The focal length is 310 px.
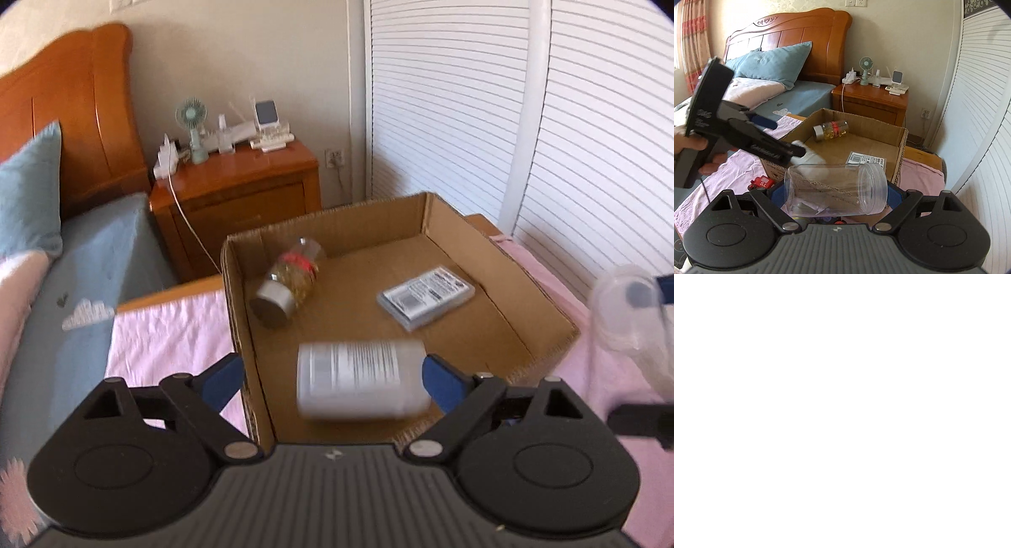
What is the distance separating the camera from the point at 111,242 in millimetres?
607

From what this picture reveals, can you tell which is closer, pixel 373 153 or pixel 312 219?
pixel 312 219

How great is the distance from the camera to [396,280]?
0.335 metres

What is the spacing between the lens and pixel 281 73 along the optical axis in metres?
0.932

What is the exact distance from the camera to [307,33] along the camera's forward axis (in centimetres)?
86.1

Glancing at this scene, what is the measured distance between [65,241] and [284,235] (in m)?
0.754

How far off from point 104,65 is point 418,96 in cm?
96.1

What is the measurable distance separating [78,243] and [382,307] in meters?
0.786

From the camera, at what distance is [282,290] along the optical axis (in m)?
0.273

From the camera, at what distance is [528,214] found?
0.549m

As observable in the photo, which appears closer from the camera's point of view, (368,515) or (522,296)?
(368,515)

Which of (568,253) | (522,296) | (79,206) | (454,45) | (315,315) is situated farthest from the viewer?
(79,206)

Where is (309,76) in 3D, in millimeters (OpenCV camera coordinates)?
(-90, -758, 978)

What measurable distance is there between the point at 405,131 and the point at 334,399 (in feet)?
3.175

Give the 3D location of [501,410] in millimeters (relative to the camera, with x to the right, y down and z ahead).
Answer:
(49, 37, 77)

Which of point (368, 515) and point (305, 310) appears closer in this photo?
point (368, 515)

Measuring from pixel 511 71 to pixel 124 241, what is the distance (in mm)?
928

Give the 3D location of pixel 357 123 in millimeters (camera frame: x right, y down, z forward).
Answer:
(95, -641, 1152)

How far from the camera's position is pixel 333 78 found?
1009 mm

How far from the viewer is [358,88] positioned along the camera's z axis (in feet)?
3.444

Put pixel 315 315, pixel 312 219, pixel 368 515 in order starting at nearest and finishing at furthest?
pixel 368 515 → pixel 315 315 → pixel 312 219

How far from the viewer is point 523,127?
473mm

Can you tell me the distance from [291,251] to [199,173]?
0.647 metres
